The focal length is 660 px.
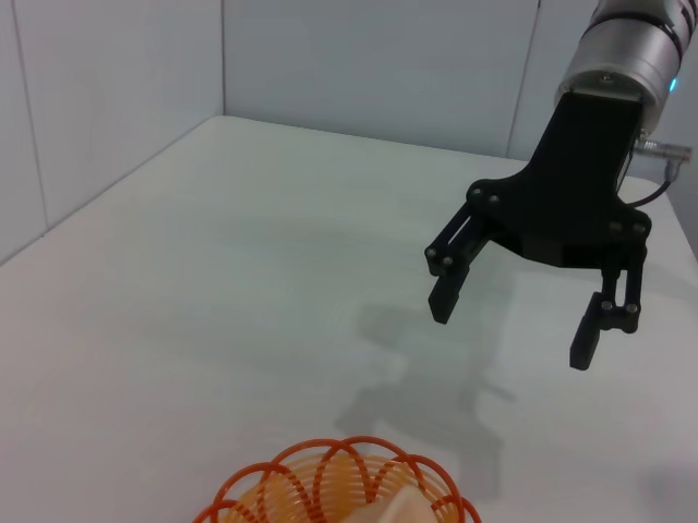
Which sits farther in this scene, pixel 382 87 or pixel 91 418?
pixel 382 87

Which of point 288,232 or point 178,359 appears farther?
point 288,232

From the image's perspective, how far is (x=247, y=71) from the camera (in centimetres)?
85.9

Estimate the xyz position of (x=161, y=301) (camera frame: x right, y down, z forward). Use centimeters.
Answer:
(-13.9, 2.9, 51.4)

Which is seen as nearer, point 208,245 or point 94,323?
point 94,323

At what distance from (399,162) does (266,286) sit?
316 millimetres

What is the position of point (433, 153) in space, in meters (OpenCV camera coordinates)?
(0.115, -0.140, 0.833)

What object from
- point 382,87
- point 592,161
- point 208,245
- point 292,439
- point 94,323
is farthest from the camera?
point 382,87

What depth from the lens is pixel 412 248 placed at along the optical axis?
61.8cm

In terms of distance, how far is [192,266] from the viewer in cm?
56.1

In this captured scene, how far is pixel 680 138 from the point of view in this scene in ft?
2.69

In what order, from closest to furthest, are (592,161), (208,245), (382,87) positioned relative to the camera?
(592,161) → (208,245) → (382,87)

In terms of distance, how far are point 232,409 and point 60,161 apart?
30.1 cm

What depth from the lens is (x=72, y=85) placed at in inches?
22.50

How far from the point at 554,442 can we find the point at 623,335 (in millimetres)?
152

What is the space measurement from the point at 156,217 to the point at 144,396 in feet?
0.81

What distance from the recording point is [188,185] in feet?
2.28

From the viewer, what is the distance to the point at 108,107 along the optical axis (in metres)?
0.63

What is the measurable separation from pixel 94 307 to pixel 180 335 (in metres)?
0.07

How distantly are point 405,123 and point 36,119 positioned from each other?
0.47m

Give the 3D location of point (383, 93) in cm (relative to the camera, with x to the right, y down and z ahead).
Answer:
(5.3, -21.8, 84.6)

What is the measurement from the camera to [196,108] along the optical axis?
814mm

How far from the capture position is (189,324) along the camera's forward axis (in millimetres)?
493
